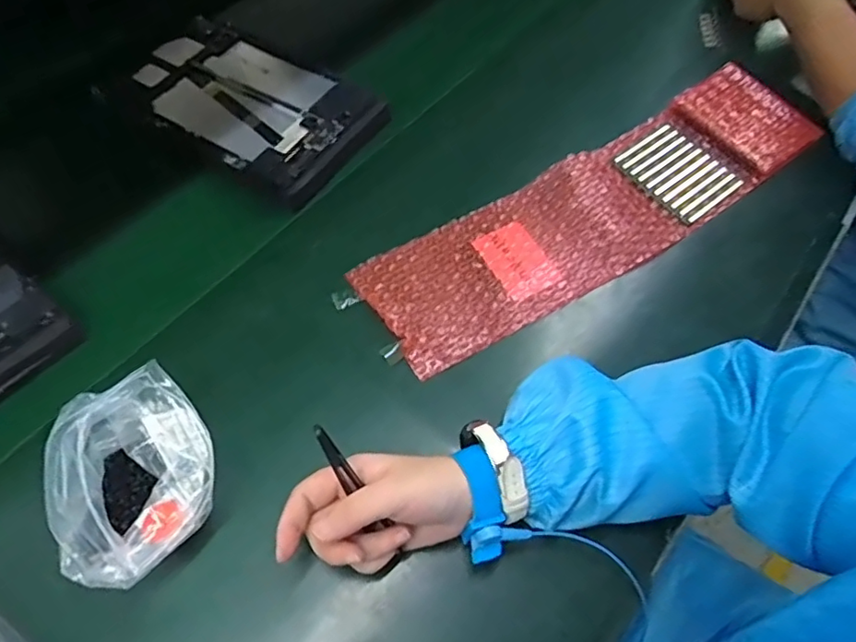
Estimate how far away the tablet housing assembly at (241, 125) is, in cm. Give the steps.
Opposite edges: (94, 89), (388, 119)
True span ~ 29.1 cm
Apparent span = sqrt((388 - 94)**2 + (119 - 89)**2) = 296 px
Focal length ~ 590 px
Distance = focal length * true span / apparent span = 590 * 29.1 / 296 = 58.0 cm
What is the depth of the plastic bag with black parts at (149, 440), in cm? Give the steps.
Opposite edges: (129, 374), (128, 589)
True span ~ 13.2 cm
Apparent span = sqrt((129 - 128)**2 + (589 - 374)**2) = 215 px
Distance = focal length * true span / apparent span = 590 * 13.2 / 215 = 36.2 cm
